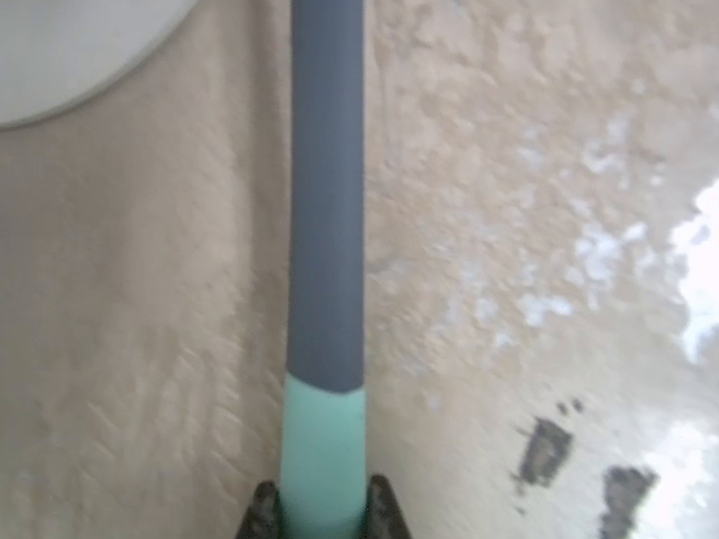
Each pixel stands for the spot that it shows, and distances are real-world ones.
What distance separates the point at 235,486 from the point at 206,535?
0.043 feet

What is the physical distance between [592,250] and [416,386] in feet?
0.15

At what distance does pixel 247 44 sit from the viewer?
105 mm

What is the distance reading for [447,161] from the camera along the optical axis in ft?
0.34

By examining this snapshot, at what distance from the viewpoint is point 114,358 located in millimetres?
111

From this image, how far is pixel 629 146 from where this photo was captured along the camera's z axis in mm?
103

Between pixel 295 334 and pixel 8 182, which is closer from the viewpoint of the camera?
pixel 295 334

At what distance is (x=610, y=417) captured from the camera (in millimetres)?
105

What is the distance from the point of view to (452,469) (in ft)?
0.35

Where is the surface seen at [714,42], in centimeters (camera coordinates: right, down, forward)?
(7.1, -4.3, 10.1)

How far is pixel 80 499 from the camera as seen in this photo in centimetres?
11.4

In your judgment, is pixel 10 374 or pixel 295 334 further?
pixel 10 374

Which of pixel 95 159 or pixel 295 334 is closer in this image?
pixel 295 334

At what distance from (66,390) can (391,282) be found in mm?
83

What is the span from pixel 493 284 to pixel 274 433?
0.06 metres

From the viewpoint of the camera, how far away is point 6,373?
0.374ft

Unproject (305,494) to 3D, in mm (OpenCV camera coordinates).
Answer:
(-10, 38, 87)

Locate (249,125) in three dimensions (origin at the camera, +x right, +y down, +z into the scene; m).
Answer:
(-0.026, -0.031, 0.106)

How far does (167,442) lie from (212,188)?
0.06 m

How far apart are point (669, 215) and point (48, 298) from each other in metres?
0.14

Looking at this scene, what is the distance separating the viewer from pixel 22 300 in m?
0.11
